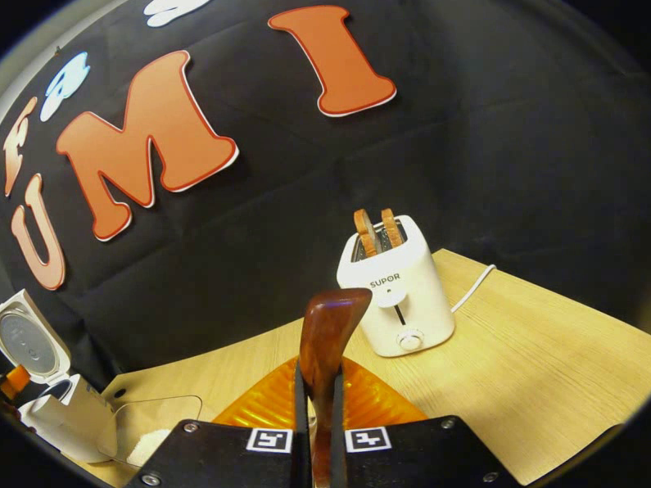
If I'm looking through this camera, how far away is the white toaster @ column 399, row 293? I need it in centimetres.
28.4 cm
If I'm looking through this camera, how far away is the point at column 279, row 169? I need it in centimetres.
42.9 cm
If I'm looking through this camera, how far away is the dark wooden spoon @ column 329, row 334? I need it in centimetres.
10.2 cm
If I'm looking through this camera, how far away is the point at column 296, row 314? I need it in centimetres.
55.7 cm
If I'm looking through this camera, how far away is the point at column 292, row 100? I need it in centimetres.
38.6 cm
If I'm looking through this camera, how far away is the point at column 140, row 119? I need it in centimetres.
33.5 cm
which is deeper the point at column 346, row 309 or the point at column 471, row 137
the point at column 471, row 137
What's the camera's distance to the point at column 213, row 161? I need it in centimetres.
39.4 cm
